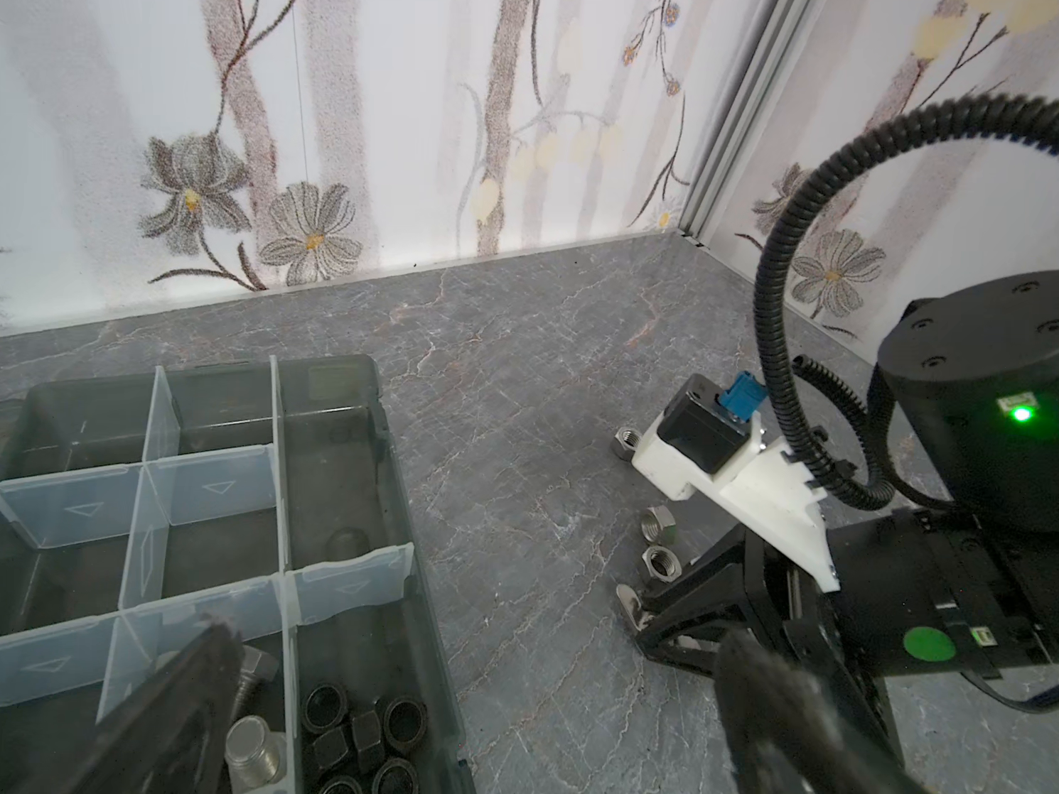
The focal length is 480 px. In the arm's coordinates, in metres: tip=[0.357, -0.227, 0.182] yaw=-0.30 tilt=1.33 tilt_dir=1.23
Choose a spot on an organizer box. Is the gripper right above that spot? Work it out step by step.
Organizer box: pixel (391, 471)
Going straight down, the gripper lands: below the picture
Error right in the picture ~ -0.025 m
Error up in the picture ~ 0.140 m
Picture right, in the arm's axes = (cos(yaw), sin(yaw)) = (cos(-0.30), sin(-0.30)) = (0.955, -0.296)
Picture up, in the arm's axes = (-sin(yaw), cos(yaw)) = (0.296, 0.955)
Move = error right * picture right + error up * picture up = -0.025 * (0.955, -0.296) + 0.140 * (0.296, 0.955) = (0.018, 0.141) m
Target = tip + move = (0.357, -0.227) + (0.018, 0.141) = (0.375, -0.086) m
Length of the move = sqrt(0.018**2 + 0.141**2) = 0.142 m
Lined up (within 0.02 m)? 0.142 >= 0.02, so no
